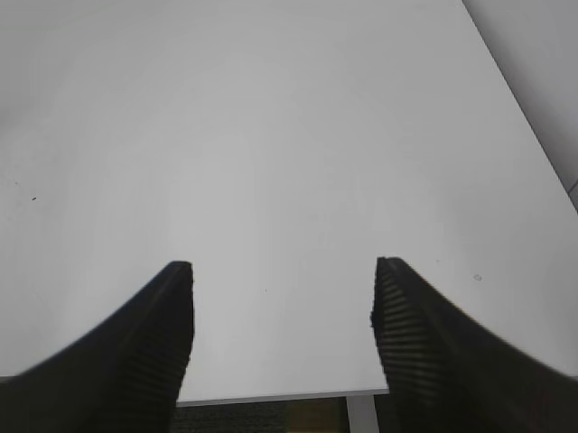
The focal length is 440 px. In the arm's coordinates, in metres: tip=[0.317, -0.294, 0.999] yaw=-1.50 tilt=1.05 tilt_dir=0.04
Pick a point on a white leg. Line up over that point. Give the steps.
White leg: pixel (361, 415)
Spot straight below the gripper: below the image
Offset right in the image ≈ 0.087 m
Offset up in the image ≈ 0.026 m
Image right, in the arm's axes = (cos(yaw), sin(yaw)) = (cos(-1.50), sin(-1.50)) = (0.071, -0.997)
Image up, in the arm's axes = (-sin(yaw), cos(yaw)) = (0.997, 0.071)
Move = offset right * image right + offset up * image up = 0.087 * (0.071, -0.997) + 0.026 * (0.997, 0.071) = (0.032, -0.085) m
Target = tip + move = (0.317, -0.294) + (0.032, -0.085) = (0.349, -0.379) m
Length of the move = sqrt(0.032^2 + (-0.085)^2) = 0.091 m
Lined up before the move (within 0.02 m)? 0.091 >= 0.02, so no
